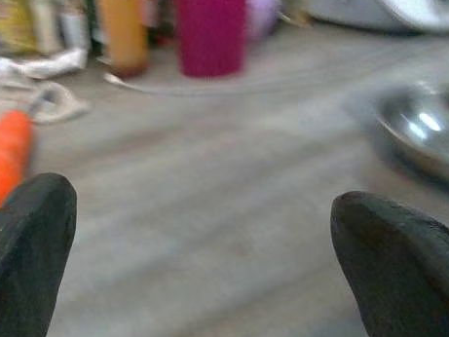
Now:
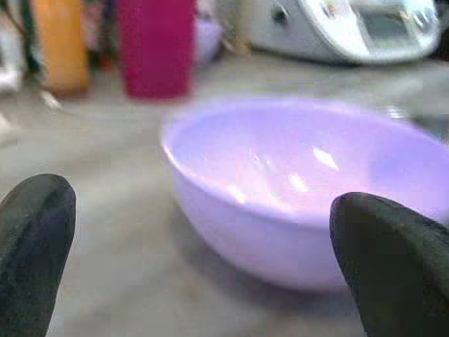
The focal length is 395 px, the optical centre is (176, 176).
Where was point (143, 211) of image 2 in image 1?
[198, 178]
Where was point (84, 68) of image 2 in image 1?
[142, 48]
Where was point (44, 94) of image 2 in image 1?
[106, 72]
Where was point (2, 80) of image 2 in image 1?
[69, 59]
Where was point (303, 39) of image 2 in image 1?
[366, 8]
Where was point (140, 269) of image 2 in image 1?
[195, 226]
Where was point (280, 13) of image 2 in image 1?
out of view
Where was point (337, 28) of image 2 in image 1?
out of view
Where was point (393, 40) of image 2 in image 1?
out of view
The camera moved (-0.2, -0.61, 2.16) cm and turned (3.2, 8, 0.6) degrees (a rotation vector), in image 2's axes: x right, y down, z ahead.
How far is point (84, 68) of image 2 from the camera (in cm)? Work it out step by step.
Same point in image 1: (142, 48)
Lens distortion: small
Without the rotation = (142, 48) rotated by (-3.2, -8, -0.6) degrees = (85, 70)
Parallax in y = 70 − 68 = 2 px, too small to triangulate
Estimated depth ≈ 45.0 cm
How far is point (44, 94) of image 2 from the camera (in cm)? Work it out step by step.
Same point in image 1: (106, 72)
Lens distortion: small
Without the rotation = (106, 72) rotated by (-3.2, -8, -0.6) degrees = (48, 93)
Parallax in x = 48 − 44 = 4 px, too small to triangulate
Estimated depth ≈ 45.2 cm
